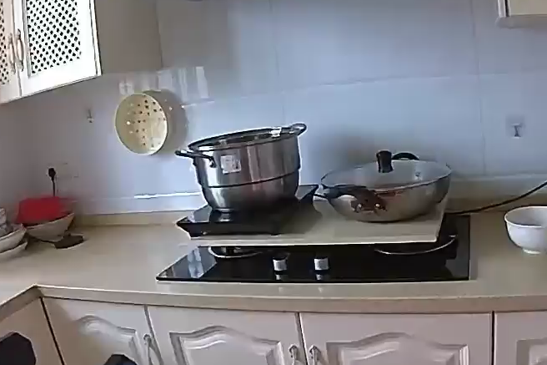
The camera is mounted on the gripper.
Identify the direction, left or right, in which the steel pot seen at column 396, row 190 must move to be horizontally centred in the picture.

left

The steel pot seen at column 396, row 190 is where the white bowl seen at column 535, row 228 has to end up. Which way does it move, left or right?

left

